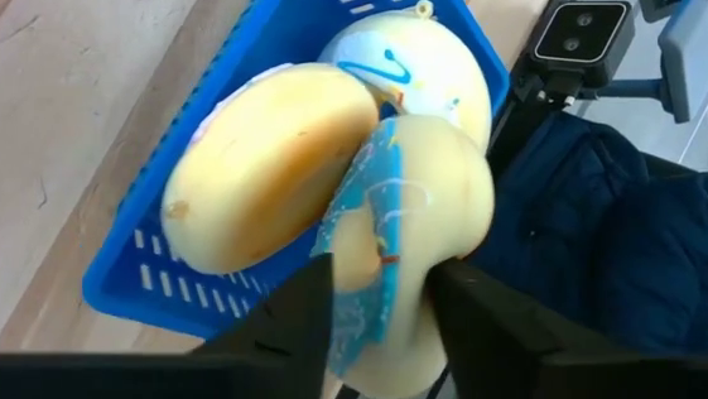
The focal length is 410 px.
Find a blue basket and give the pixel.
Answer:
[178,265]

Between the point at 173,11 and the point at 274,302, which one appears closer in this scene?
the point at 274,302

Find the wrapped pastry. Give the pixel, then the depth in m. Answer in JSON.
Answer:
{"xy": [414, 238], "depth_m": 0.092}

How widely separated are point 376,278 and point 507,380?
0.035 metres

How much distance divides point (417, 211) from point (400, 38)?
0.071 m

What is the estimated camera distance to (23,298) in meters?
0.145

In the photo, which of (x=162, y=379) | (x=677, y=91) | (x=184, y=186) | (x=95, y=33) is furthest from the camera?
(x=677, y=91)

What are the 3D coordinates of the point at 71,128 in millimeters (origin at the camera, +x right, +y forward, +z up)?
(-98, 139, 25)

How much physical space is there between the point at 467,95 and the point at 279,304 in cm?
10.0

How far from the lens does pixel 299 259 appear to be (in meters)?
0.204

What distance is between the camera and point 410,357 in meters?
0.099

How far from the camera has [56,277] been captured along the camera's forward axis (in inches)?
5.89

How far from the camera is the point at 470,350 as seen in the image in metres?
0.082

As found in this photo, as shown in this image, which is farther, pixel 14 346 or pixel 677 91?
pixel 677 91

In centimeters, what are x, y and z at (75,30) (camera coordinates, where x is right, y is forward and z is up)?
(-9.2, 13.2, 5.6)

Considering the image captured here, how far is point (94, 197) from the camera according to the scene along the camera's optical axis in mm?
150

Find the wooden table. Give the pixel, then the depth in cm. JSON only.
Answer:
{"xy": [54, 104], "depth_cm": 13.4}

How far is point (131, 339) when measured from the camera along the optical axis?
6.85 inches

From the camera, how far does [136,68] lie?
0.146 m
